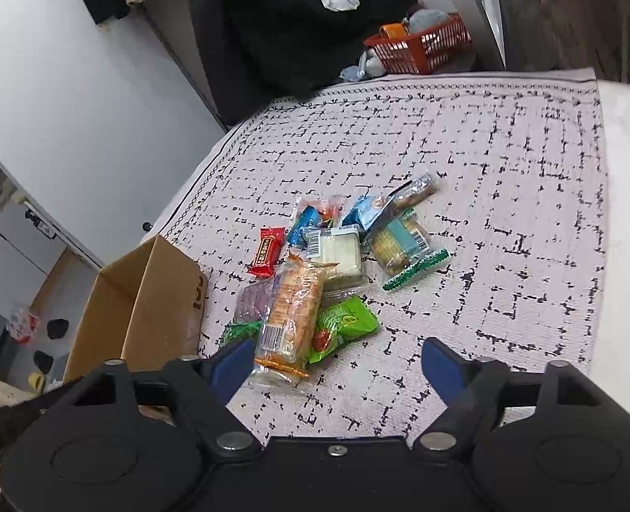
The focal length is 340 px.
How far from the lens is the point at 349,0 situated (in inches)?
22.26

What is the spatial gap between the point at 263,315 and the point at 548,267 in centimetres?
26.1

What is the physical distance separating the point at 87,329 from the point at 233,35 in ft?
1.81

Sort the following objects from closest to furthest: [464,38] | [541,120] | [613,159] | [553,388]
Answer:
[553,388] → [613,159] → [541,120] → [464,38]

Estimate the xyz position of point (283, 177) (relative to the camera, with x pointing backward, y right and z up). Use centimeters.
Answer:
(-48.8, -4.6, 11.2)

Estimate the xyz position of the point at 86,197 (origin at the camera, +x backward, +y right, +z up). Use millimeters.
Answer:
(-1211, -962, 244)

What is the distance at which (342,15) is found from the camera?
577 millimetres

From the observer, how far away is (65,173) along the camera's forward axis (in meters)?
1.11

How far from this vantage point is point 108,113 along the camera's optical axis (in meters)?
1.20

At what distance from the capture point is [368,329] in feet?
0.87

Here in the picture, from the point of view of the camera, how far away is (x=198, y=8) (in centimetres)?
51.8

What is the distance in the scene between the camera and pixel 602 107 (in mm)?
283

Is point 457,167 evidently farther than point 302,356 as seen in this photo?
Yes

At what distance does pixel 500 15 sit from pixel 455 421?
914 millimetres

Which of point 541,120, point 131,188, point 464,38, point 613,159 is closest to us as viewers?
point 613,159

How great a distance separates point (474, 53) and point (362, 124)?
317 millimetres

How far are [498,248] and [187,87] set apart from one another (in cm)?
165.5

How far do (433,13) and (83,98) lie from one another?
1340mm

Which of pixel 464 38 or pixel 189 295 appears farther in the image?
pixel 464 38

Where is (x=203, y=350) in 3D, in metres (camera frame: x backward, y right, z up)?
(-0.371, -0.128, -0.106)

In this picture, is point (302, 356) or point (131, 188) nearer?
point (302, 356)

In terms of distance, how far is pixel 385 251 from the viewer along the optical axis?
29.5 centimetres

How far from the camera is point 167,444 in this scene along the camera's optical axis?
0.171 feet
